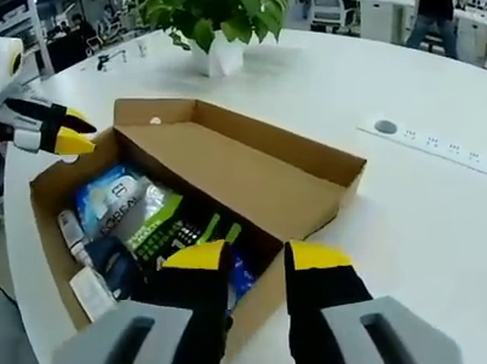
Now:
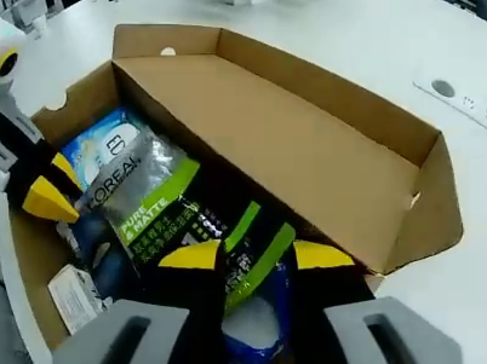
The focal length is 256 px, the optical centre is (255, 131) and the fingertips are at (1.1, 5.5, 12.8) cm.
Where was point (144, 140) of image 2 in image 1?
[142, 186]
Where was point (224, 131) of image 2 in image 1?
[198, 174]
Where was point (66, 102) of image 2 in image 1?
[77, 158]
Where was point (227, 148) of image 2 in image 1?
[203, 184]
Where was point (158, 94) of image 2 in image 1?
[151, 150]
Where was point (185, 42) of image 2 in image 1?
[169, 113]
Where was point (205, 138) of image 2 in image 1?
[187, 179]
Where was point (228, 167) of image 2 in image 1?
[204, 196]
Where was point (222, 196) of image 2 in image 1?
[197, 214]
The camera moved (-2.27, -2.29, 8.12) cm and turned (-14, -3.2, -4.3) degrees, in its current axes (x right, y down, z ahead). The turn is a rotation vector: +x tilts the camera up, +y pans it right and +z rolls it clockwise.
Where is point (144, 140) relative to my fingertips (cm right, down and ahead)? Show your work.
Match in image 1: (142, 186)
Lens distortion: too large to triangulate
Estimated depth ≈ 20.1 cm
Right of the camera ≈ -9.3 cm
Down from the camera ≈ 0.8 cm
From the fingertips = (right, down, depth) − fingertips = (-9.3, 0.8, 20.1) − (1.1, 5.5, 12.8) = (-10.4, -4.7, 7.3) cm
Is that point where the fingertips would close? no
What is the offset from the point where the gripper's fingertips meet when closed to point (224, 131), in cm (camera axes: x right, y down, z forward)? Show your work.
Match in image 1: (198, 174)
Lens distortion: small
Corrected for the turn = (198, 174) rotated by (14, 3.2, 4.3) degrees = (213, 107)
Parallax in y = 107 − 131 = -24 px
Pixels from centre = 107 − 131 = -24 px
Depth = (focal length × move down − pixels from centre × move ahead) / parallax = (256 × (-2.29) − (-24) × 8.12) / (-24) = (-586.24 − (-194.88)) / (-24) = -391.36 / (-24) = 16.3 cm
Right of the camera = (x − centre x) × depth / focal length = (224 − 255) × 16.3 / 256 = -2.0 cm
Down from the camera = (y − centre y) × depth / focal length = (131 − 131) × 16.3 / 256 = 0.0 cm
From the fingertips = (right, down, depth) − fingertips = (-2.0, 0.0, 16.3) − (1.1, 5.5, 12.8) = (-3.1, -5.5, 3.5) cm
Is that point where the fingertips would close? no
